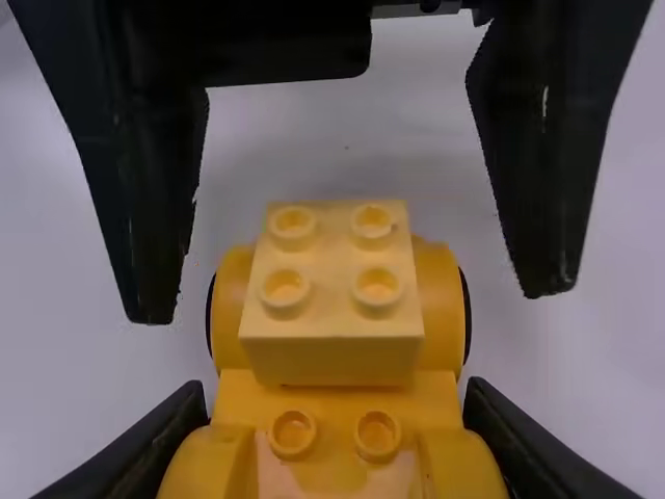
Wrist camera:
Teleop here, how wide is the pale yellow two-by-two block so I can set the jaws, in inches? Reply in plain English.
A grasp on the pale yellow two-by-two block requires a jaw opening of about 1.2 in.
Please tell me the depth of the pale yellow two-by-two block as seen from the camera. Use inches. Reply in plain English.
The pale yellow two-by-two block has a depth from the camera of 2.7 in.
